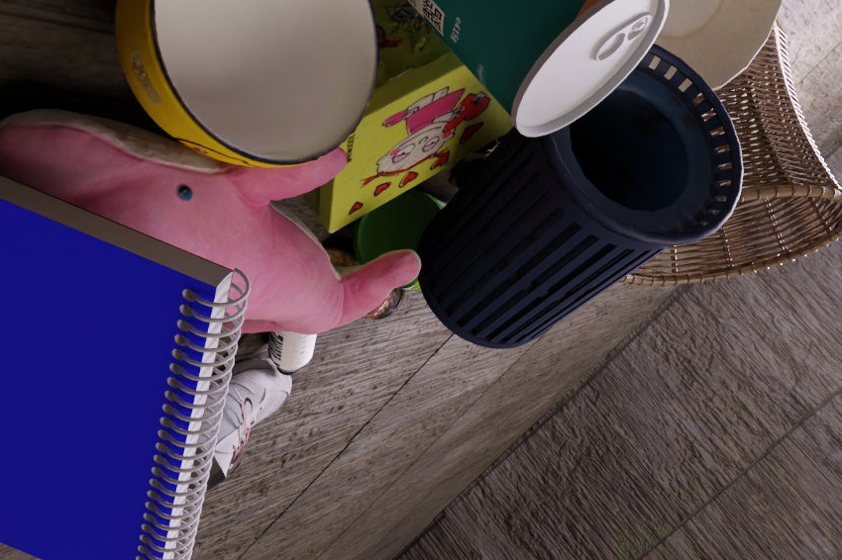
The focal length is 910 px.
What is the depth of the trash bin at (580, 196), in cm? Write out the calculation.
Edges: (423, 296), (728, 111)
Real size ≈ 24.9 cm
Size in pixels = √((728 − 423)² + (296 − 111)²) = 357 px
Distance from the camera = focal length × real size ÷ size in pixels = 910 × 24.9 ÷ 357 = 63.5 cm
